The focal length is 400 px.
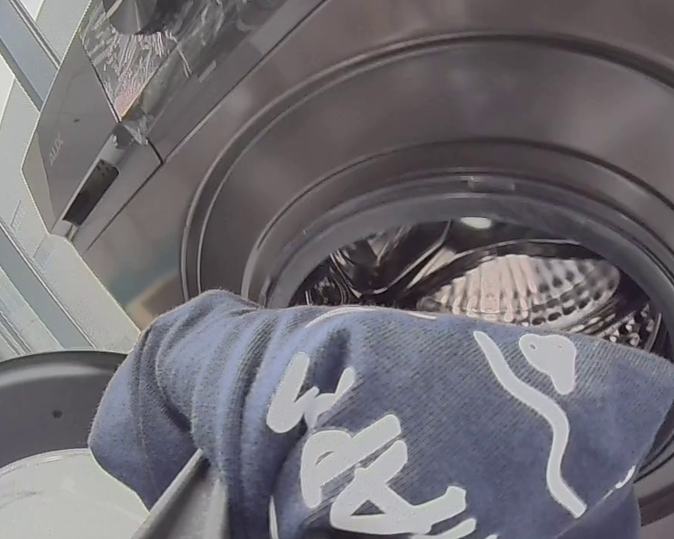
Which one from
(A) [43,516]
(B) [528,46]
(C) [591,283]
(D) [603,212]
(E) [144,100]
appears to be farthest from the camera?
(C) [591,283]

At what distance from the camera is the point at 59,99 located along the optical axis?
24.7 cm

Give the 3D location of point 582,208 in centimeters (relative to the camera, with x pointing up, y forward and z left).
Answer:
(2.7, 17.9, -11.9)

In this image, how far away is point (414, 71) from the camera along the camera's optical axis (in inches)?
6.62

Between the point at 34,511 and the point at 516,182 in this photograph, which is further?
the point at 34,511

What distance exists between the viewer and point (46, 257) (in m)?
1.95

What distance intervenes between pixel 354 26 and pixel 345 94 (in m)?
0.03

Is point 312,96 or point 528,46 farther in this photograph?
point 312,96

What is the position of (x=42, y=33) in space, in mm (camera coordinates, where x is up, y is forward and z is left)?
(919, 1098, 1119)

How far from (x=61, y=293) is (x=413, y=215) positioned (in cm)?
257.9

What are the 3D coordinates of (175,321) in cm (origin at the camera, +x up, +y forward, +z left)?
(-1.4, 9.9, 4.2)

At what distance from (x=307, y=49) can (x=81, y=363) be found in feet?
0.98

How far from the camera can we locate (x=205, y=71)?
191 millimetres

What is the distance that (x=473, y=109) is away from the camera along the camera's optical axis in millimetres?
173

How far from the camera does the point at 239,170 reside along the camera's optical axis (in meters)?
0.23

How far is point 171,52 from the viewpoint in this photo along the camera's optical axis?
0.18m

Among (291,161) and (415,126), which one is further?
(291,161)

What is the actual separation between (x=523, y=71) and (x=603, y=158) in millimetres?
56

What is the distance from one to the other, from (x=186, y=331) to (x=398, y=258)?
0.51 m

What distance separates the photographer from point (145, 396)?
0.09 m

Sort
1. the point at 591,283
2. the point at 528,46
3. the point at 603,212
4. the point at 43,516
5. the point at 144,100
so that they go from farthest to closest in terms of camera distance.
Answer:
the point at 591,283, the point at 43,516, the point at 144,100, the point at 603,212, the point at 528,46

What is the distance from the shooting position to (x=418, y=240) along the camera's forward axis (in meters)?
0.56

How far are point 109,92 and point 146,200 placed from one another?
0.09m
